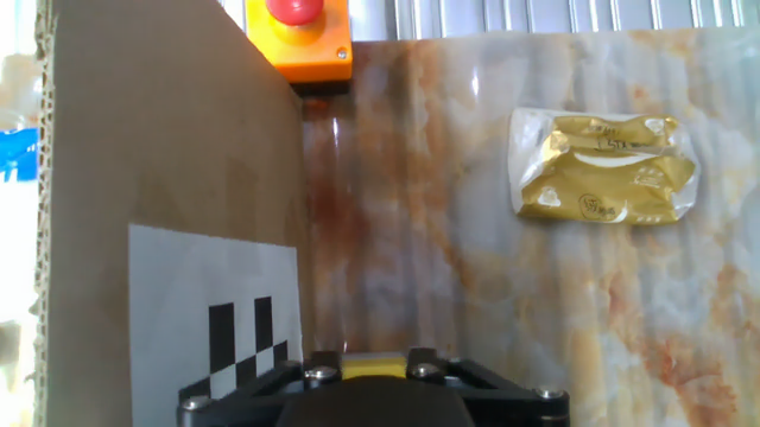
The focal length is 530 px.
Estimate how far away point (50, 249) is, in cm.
13.9
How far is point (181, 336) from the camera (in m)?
0.21
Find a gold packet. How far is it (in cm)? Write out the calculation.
Pixel: (610, 170)
Edges: (601, 220), (605, 118)
Size in pixels = √((605 - 601)² + (220 - 118)²) = 102 px
True size ≈ 8.2 cm
Depth = focal length · true size / size in pixels = 530 · 8.2 / 102 = 42.6 cm
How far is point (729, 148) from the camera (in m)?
0.47
